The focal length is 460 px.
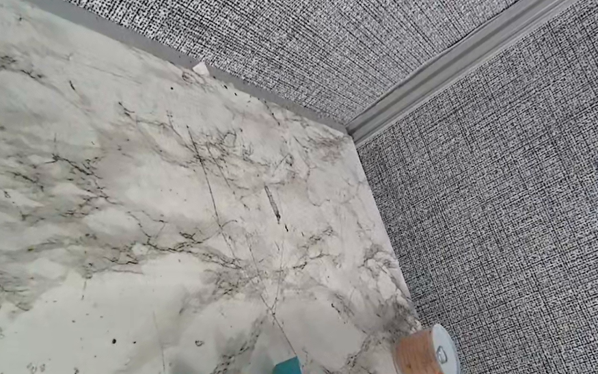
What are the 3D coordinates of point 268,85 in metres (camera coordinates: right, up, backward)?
(-0.039, 0.127, -0.659)

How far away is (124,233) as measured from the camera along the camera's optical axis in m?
0.36

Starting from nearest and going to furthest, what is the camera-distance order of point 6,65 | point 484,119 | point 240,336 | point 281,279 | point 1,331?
point 1,331 → point 6,65 → point 240,336 → point 281,279 → point 484,119

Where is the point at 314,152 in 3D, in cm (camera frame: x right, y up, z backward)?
(2.5, 4.2, -66.0)

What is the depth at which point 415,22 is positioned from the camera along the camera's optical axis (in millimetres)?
666

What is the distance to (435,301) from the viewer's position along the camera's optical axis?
28.60 inches

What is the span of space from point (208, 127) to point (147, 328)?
22.5 centimetres

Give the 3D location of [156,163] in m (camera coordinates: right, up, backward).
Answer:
(-0.122, 0.017, -0.414)

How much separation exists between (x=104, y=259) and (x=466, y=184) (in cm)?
56.9

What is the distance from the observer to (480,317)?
2.246ft

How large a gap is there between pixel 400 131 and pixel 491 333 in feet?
1.14

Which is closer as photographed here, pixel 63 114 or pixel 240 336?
pixel 63 114

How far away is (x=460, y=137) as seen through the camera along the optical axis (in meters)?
0.74

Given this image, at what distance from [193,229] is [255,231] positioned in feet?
0.28

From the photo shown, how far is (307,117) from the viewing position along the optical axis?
0.70 metres

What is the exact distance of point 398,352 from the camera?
23.00 inches

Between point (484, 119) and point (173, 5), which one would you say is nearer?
point (173, 5)

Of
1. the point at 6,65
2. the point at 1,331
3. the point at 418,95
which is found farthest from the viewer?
the point at 418,95

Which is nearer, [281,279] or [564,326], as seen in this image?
[281,279]

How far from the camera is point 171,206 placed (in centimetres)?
40.5

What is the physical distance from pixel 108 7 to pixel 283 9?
0.626 ft

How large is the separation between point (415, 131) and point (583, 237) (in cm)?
30.0

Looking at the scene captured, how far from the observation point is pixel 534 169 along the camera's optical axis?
672 millimetres
